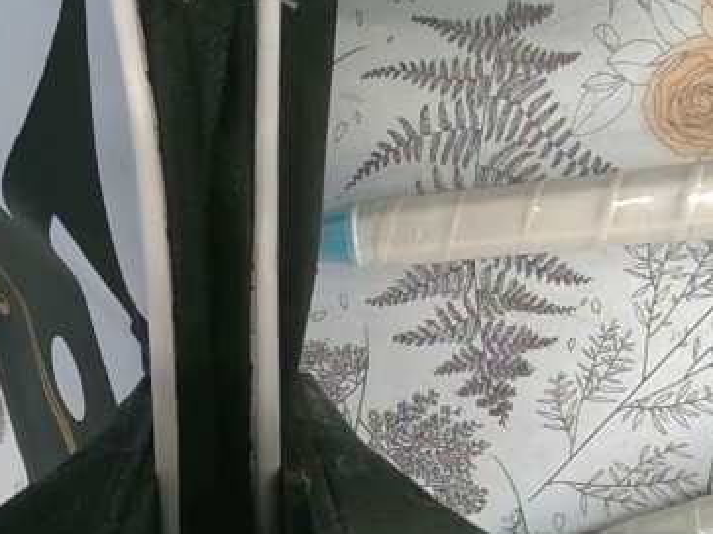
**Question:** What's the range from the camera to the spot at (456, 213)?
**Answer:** Estimated at 30.6 cm.

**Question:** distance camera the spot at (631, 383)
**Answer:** 32.5 cm or so.

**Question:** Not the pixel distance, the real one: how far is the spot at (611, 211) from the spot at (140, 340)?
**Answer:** That's roughly 19.3 cm.

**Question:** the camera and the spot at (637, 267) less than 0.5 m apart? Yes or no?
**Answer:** Yes

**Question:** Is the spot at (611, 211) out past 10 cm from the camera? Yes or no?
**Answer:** Yes

